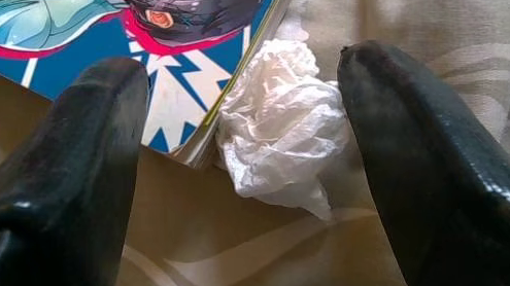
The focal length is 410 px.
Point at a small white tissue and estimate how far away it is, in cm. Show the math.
Location: (277, 128)
Opposite edges: (267, 203), (303, 43)
Apparent span = sqrt((303 - 267)^2 + (203 - 43)^2) = 164 px
Actual span ≈ 4.4 cm
Distance = focal length * actual span / apparent span = 410 * 4.4 / 164 = 11.0 cm
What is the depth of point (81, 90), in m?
0.07
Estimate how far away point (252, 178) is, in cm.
9.8
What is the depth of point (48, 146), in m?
0.06
